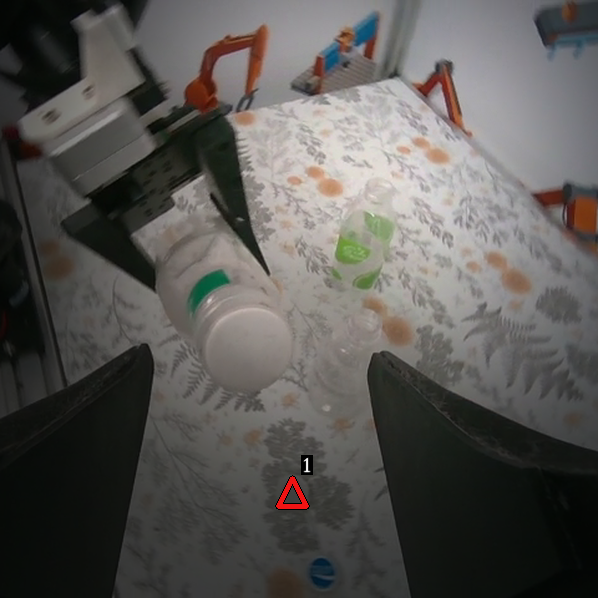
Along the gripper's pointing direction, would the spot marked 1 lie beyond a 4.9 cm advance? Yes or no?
yes

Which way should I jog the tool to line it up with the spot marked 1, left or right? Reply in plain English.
Relative to the end effector, the spot marked 1 falls on the right.

